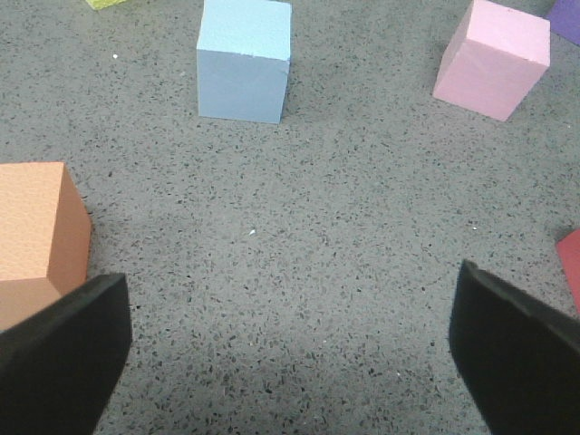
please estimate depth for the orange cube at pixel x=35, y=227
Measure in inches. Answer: 7.7in
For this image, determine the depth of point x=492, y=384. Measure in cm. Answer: 8.4cm
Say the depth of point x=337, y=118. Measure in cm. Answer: 34.3cm
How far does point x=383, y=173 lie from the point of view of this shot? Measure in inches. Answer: 12.6in
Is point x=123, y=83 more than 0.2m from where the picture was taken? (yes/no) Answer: Yes
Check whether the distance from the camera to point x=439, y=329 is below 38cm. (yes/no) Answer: Yes
